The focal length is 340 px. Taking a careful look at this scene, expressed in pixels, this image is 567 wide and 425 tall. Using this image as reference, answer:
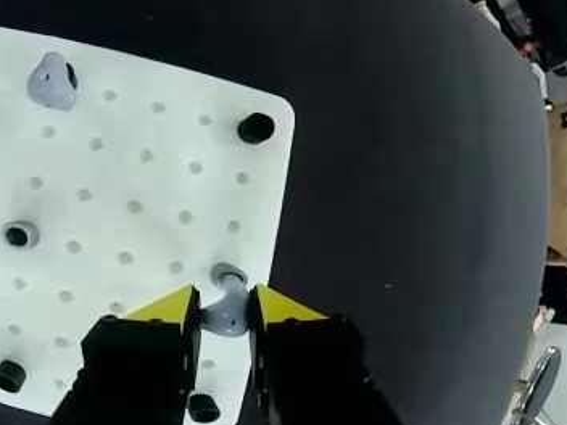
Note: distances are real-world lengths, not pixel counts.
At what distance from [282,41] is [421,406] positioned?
25.6 cm

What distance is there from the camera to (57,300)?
4.10 inches

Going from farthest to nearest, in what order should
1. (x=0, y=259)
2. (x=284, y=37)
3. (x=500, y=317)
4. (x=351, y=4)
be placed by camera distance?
1. (x=500, y=317)
2. (x=351, y=4)
3. (x=284, y=37)
4. (x=0, y=259)

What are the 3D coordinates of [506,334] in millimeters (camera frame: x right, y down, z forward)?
(221, 125, 267)

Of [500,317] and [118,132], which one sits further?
[500,317]

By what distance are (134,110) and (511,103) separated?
33.2 centimetres

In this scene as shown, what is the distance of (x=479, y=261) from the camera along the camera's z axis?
231 mm

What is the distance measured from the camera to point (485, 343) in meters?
0.24

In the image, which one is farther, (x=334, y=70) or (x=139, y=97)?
(x=334, y=70)

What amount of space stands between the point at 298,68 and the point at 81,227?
123 millimetres

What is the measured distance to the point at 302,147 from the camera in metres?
0.16

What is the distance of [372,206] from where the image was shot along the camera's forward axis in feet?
0.58

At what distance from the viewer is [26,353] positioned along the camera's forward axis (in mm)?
97

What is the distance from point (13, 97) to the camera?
0.308 ft

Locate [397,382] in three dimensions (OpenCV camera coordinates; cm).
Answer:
(7.5, 11.0, 19.1)

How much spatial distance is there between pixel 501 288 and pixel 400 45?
8.67 inches

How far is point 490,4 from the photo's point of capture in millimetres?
1251

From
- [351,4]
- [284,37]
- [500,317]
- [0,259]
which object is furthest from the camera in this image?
[500,317]

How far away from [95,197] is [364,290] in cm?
13.7

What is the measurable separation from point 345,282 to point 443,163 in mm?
107

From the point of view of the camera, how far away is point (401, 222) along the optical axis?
0.616 ft

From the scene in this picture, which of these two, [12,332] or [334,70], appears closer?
[12,332]

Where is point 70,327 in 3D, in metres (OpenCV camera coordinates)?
(-0.078, 0.047, 0.106)
